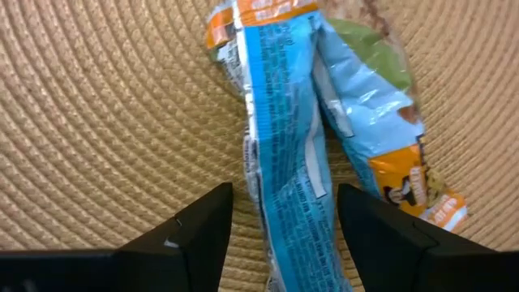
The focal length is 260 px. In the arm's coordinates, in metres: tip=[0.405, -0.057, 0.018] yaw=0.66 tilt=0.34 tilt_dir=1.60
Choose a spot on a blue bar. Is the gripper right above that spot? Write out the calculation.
Blue bar: pixel (288, 178)
Going straight down, the gripper lands at: (286, 194)
Gap right in the image ≈ -0.006 m
Gap up in the image ≈ 0.011 m
Image right, in the arm's axes = (cos(yaw), sin(yaw)) = (cos(0.66), sin(0.66)) = (0.790, 0.613)
Image up, in the arm's axes = (-sin(yaw), cos(yaw)) = (-0.613, 0.790)
Move = gap right * image right + gap up * image up = -0.006 * (0.790, 0.613) + 0.011 * (-0.613, 0.790) = (-0.011, 0.005) m
Goal = tip + move = (0.405, -0.057) + (-0.011, 0.005) = (0.394, -0.052) m
Distance to move = sqrt((-0.011)^2 + 0.005^2) = 0.012 m
Lined up (within 0.02 m)? 0.012 < 0.02, so yes
